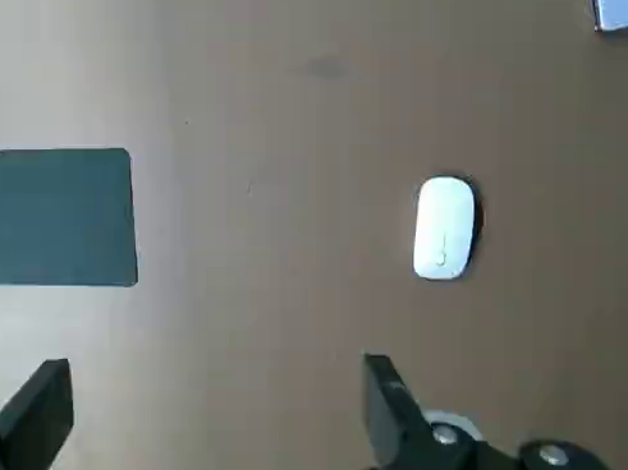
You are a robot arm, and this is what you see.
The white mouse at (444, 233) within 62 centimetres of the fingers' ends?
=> yes
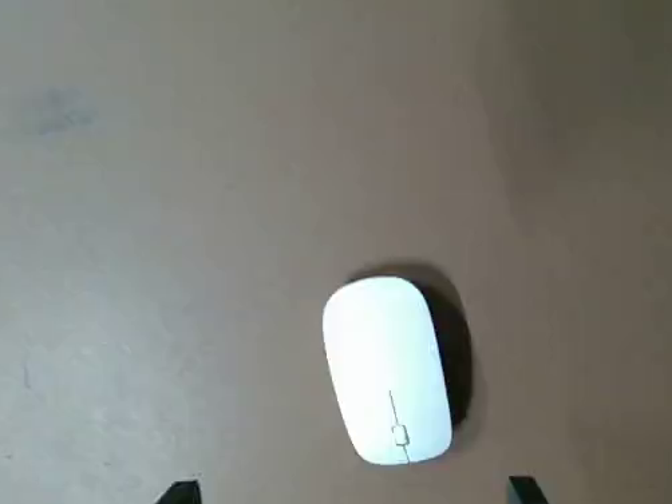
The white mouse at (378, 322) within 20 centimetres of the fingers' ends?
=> yes
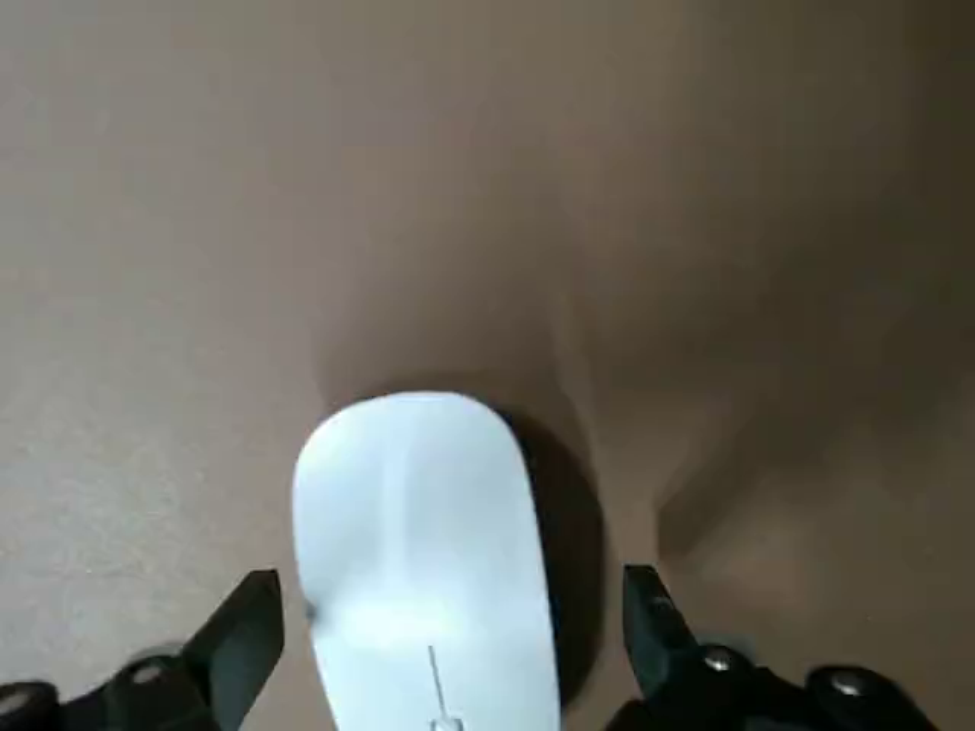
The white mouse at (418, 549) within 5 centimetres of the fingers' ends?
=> yes
